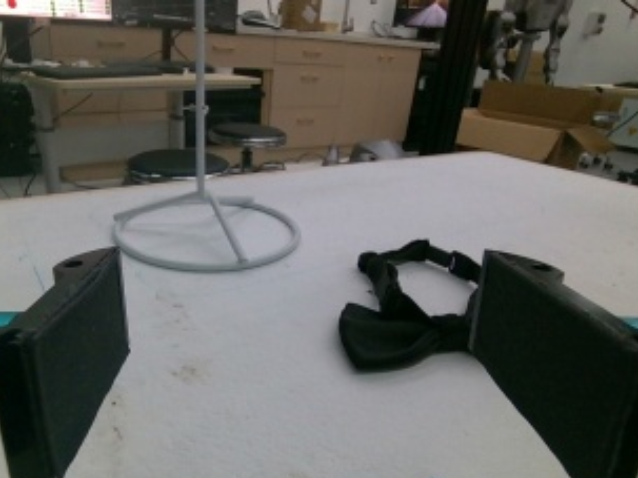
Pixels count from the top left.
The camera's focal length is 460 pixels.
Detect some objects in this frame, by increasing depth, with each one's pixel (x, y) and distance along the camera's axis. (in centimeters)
round black stool: [154, 165]; 135.6 cm
computer keyboard: [108, 70]; 145.1 cm
computer keyboard: [173, 66]; 171.6 cm
round black stool: [243, 135]; 179.1 cm
cardboard box: [552, 125]; 194.1 cm
wooden drawer cabinet: [66, 43]; 218.8 cm
wooden drawer cabinet: [222, 51]; 258.1 cm
wooden drawer cabinet: [287, 51]; 282.7 cm
wooden drawer cabinet: [291, 85]; 294.2 cm
wooden drawer cabinet: [304, 127]; 313.1 cm
wooden drawer cabinet: [380, 83]; 335.1 cm

